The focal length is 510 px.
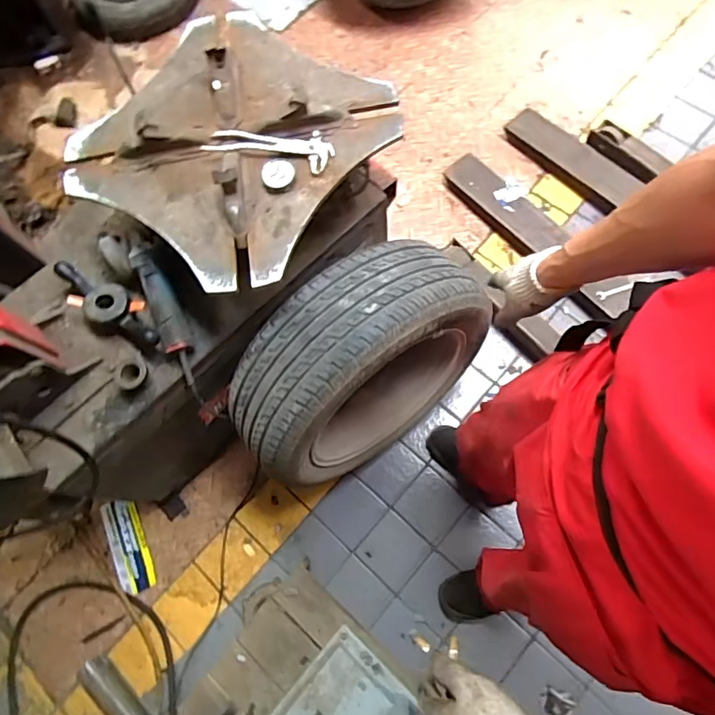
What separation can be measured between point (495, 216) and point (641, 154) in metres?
0.512

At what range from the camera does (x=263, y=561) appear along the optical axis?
4.461ft

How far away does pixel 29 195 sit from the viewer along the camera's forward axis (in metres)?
1.777

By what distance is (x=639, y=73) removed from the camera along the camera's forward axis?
1.758 metres

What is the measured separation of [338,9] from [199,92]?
1356 millimetres

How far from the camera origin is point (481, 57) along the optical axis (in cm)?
186.1

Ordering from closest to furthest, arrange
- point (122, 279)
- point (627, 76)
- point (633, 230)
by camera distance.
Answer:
point (633, 230)
point (122, 279)
point (627, 76)

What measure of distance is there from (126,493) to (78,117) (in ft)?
5.017

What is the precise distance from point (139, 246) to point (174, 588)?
0.912m

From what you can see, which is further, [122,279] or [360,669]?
[360,669]

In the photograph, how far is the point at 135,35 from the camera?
6.567ft

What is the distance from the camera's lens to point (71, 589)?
1.369 m

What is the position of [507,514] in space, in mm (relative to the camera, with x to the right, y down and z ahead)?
(392, 411, 1331)

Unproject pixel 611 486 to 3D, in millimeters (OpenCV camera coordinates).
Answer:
(186, 95, 372)

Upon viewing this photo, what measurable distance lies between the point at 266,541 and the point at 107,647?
479 mm

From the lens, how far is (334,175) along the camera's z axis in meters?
0.911

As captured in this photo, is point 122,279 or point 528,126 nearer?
point 122,279

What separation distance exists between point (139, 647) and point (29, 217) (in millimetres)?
1398

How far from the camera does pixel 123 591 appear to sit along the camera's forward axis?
136.1 centimetres

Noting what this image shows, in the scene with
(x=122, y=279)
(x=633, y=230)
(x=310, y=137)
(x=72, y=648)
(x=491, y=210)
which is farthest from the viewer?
(x=491, y=210)

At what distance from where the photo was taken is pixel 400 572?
4.419 ft

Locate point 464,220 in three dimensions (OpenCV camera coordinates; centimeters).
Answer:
(35.1, -45.2, 166.9)

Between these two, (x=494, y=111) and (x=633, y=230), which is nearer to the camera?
(x=633, y=230)
